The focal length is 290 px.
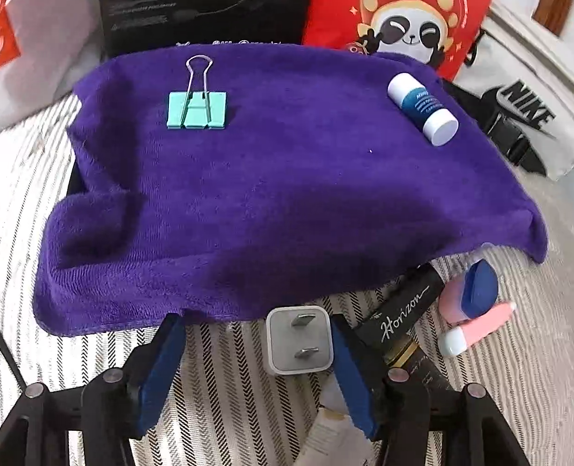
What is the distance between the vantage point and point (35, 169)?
15.1 cm

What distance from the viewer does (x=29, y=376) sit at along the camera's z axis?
0.087 metres

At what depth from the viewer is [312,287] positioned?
0.128 meters

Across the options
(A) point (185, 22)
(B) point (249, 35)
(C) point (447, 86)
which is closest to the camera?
(A) point (185, 22)

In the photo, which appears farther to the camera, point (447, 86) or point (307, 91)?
point (447, 86)

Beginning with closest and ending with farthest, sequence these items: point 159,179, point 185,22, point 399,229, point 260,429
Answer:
point 260,429 < point 399,229 < point 159,179 < point 185,22

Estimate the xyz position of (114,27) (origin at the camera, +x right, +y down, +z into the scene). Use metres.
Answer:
(-0.156, -0.204, 0.182)

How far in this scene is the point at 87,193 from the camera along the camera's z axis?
11.2cm

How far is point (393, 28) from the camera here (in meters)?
0.237

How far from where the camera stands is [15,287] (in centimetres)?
10.8

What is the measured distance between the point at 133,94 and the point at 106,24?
0.103 meters

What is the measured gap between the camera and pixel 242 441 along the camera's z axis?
0.331ft

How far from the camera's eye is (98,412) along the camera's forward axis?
49mm

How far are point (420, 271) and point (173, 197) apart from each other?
0.488 feet

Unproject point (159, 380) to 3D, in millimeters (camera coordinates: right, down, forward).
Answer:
(-40, 48, 76)

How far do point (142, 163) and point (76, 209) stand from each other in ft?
0.220

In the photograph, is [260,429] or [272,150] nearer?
[260,429]

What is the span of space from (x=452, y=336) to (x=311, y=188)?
0.124 meters

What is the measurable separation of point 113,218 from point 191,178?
2.14 inches

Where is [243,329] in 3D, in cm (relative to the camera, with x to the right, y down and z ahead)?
(-2.0, 4.6, 12.9)

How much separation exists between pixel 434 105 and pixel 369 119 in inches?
2.64

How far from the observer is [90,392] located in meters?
0.055

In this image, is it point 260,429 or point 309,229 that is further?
point 309,229
